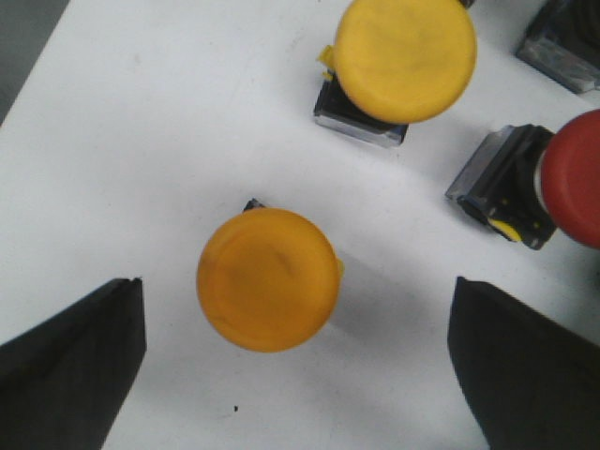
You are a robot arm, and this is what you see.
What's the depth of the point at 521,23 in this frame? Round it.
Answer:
approx. 8 inches
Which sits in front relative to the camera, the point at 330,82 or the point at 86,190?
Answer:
the point at 330,82
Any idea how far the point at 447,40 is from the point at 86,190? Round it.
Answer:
approx. 6 inches
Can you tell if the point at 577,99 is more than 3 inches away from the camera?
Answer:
yes
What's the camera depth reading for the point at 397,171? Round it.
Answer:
approx. 8 inches
